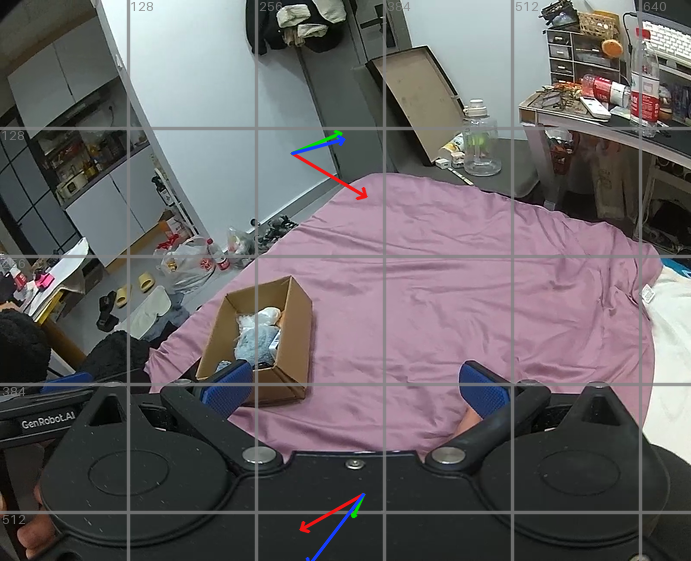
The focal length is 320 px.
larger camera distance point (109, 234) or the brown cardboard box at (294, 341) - point (109, 234)
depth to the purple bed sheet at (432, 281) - 58.1cm
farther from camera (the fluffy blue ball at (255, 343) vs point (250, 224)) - point (250, 224)
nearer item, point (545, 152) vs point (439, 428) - point (439, 428)
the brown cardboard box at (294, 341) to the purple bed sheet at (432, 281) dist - 27.0cm
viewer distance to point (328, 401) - 46.4cm
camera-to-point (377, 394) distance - 44.7cm
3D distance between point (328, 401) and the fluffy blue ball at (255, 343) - 15.0cm
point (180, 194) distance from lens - 146.6cm
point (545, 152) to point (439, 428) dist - 69.0cm
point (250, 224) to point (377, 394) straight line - 152.3cm
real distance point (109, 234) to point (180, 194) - 127.6cm
